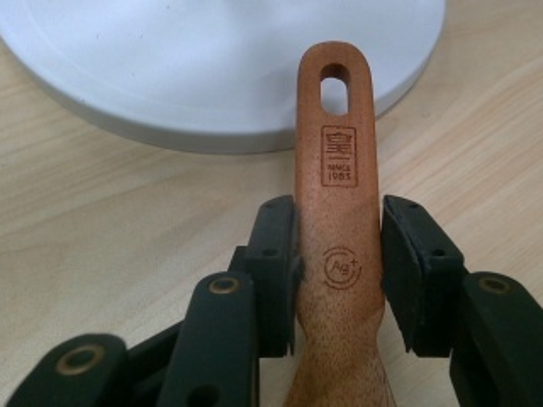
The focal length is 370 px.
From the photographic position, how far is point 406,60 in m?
0.15

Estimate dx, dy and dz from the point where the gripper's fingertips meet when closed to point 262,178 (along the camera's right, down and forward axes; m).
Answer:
(-0.024, -0.016, 0.025)

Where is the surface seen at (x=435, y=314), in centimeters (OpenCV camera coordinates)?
(3.3, 2.2, 7.1)

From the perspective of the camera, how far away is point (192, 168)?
0.449 feet

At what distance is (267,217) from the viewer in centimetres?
8.8

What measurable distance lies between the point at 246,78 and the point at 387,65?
5.9cm

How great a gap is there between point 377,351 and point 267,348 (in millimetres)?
26

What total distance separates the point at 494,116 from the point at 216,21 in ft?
0.42

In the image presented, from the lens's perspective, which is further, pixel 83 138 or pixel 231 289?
pixel 83 138

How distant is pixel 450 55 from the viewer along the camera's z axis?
17.0 centimetres

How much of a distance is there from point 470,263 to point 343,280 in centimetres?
6.7

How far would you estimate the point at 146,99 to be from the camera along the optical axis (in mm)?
137

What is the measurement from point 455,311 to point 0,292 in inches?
4.96

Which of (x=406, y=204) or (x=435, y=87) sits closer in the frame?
(x=406, y=204)

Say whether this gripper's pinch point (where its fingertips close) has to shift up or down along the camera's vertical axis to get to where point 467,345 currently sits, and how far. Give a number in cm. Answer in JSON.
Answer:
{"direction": "down", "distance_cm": 2.0}

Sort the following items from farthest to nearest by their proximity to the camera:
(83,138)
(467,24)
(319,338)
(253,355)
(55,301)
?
1. (467,24)
2. (83,138)
3. (55,301)
4. (319,338)
5. (253,355)

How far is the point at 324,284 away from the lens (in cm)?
8.6

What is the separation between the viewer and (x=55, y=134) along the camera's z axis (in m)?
0.14

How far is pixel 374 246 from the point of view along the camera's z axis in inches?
3.48

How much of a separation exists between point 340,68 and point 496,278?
7.0 cm

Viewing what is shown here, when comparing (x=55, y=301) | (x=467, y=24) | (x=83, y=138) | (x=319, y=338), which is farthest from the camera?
(x=467, y=24)

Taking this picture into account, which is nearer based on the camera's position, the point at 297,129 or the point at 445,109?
the point at 297,129

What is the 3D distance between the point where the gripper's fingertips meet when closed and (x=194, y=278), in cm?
4.9

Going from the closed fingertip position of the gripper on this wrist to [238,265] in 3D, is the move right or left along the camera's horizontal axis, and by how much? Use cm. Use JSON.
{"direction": "left", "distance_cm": 2.7}

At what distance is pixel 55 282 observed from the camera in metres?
0.12

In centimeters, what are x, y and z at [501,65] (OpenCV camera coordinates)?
(11.2, -6.8, 16.9)

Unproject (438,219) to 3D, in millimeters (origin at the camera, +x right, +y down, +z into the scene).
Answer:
(63, 6, 132)
